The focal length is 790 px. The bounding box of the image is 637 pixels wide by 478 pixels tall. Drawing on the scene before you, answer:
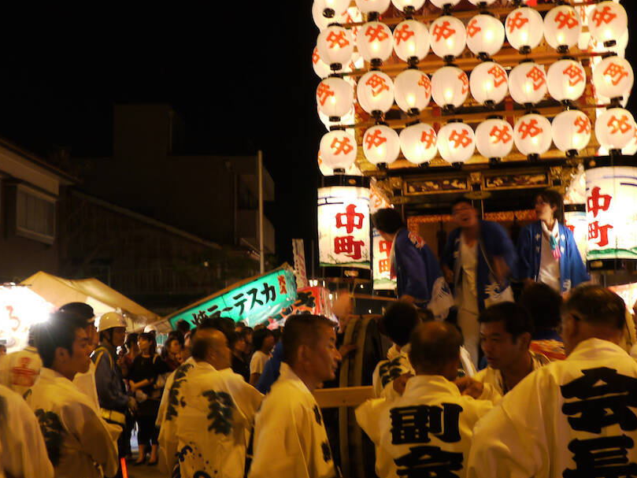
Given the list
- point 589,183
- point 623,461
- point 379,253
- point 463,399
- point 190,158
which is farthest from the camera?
point 190,158

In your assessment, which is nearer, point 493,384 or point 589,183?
point 493,384

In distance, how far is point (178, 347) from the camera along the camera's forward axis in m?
14.0

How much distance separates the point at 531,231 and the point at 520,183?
2477 millimetres

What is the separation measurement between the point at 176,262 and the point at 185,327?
20542 mm

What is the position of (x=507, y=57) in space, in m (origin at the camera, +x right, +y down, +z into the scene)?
(2.62, -2.51, 10.85)

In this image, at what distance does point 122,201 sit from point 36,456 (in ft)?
115

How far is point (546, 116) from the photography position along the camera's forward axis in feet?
35.0

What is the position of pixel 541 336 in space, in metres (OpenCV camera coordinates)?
(1.76, 0.77, 6.13)

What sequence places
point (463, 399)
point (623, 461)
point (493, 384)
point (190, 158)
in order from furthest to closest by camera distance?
point (190, 158) > point (493, 384) > point (463, 399) > point (623, 461)

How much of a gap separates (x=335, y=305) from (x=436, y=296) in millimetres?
2283

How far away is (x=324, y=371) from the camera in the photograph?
14.9ft

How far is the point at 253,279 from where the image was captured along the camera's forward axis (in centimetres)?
1306

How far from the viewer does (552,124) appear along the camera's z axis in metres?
10.4

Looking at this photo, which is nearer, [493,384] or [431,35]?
[493,384]

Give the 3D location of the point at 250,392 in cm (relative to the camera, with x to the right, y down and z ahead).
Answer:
(-58, 132, 682)

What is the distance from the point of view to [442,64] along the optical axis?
11127mm

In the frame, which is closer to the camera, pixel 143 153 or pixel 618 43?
pixel 618 43

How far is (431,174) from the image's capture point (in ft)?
35.0

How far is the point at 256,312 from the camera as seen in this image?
1298cm

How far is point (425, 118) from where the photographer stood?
11.0 m

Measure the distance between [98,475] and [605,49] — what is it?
9335 millimetres

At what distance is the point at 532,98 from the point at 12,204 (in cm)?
1724
